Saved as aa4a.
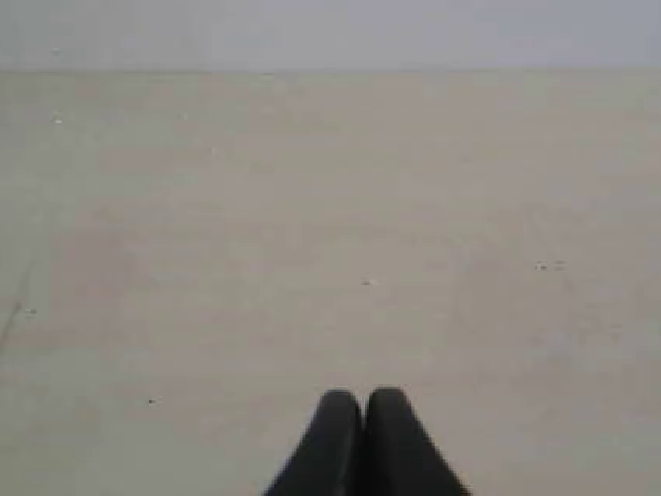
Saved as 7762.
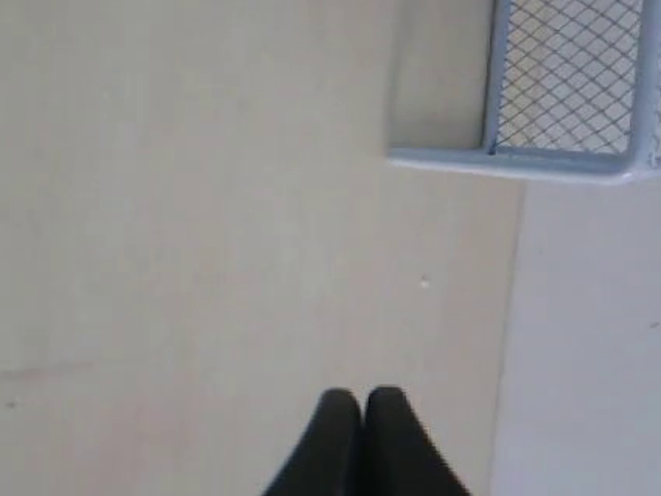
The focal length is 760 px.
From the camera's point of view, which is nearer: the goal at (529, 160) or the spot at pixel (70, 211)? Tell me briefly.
Should be the spot at pixel (70, 211).

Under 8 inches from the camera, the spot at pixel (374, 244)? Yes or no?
no

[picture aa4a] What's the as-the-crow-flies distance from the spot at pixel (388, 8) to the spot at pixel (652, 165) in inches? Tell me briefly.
Roughly 9.8 inches in a straight line.

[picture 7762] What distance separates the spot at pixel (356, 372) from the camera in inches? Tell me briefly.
It's about 14.8 inches away.

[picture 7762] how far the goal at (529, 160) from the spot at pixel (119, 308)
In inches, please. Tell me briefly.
That's roughly 6.7 inches.

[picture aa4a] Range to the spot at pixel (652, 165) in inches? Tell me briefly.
It's roughly 21.2 inches from the lens.

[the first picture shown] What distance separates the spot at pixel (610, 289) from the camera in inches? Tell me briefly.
16.7 inches, roughly.

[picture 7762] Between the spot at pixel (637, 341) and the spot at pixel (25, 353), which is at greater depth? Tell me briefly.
I think the spot at pixel (637, 341).

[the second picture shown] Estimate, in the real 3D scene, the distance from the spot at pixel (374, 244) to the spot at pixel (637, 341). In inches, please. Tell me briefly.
6.6 inches

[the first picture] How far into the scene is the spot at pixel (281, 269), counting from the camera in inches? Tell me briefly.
17.4 inches.

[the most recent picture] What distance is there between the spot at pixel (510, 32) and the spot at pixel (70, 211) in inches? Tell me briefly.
They're about 10.7 inches apart.

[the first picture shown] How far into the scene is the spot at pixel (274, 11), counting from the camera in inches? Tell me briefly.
Close to 25.0 inches.

